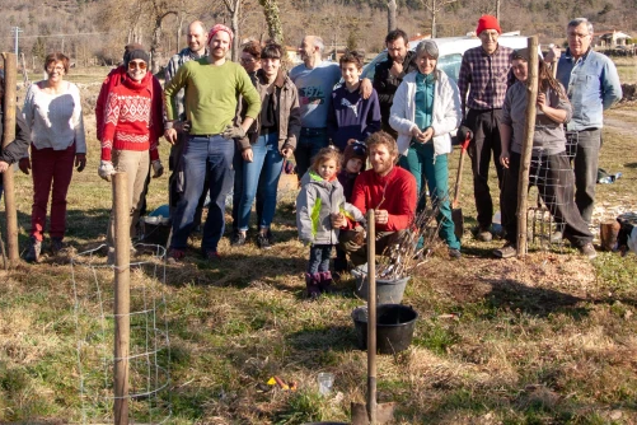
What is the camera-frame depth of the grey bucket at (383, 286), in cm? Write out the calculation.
Opposite edges: (350, 272), (405, 288)
Actual span across the line of sight ≈ 38.9 cm
Span in pixels = √((405 - 350)² + (288 - 272)²) = 57 px
Focal length ≈ 730 px
Distance = focal length × actual span / span in pixels = 730 × 38.9 / 57 = 498.2 cm
